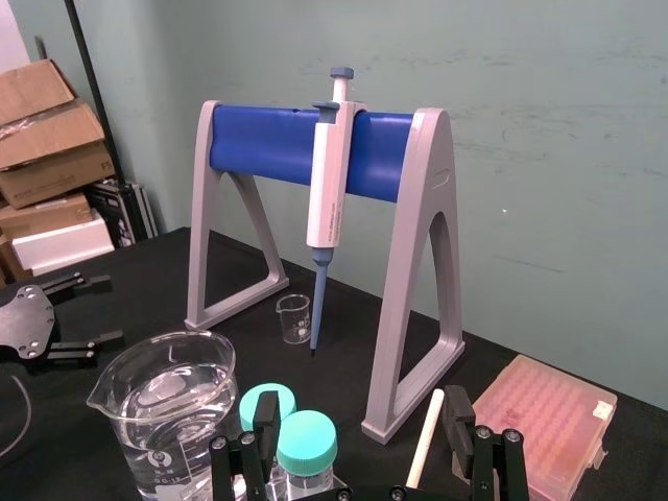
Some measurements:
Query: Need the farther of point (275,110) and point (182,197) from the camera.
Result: Point (182,197)
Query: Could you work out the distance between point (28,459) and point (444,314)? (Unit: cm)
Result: Approx. 41.1 cm
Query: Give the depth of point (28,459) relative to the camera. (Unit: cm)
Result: Approx. 36.1 cm
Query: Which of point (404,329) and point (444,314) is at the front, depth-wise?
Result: Point (404,329)
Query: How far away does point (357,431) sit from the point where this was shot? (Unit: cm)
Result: Approx. 37.8 cm
